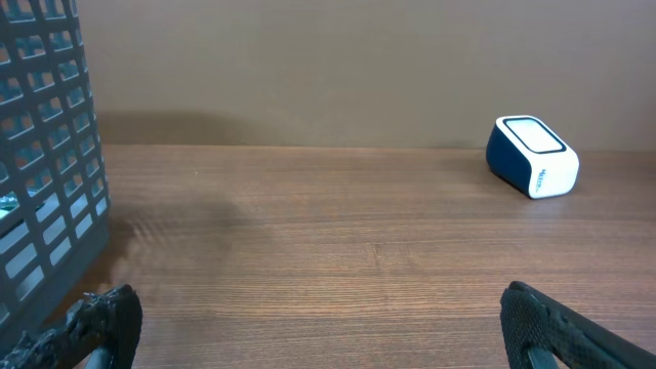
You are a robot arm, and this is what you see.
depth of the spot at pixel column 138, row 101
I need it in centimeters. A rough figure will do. 58 cm
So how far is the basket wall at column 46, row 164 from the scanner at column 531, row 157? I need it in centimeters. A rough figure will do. 55 cm
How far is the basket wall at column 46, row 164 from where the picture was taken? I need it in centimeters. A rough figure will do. 25 cm
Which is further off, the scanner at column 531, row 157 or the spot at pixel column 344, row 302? the scanner at column 531, row 157
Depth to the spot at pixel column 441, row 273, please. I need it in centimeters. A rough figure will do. 35 cm
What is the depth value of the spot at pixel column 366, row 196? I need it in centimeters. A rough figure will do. 48 cm
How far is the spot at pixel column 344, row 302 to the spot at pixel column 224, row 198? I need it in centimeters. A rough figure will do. 24 cm
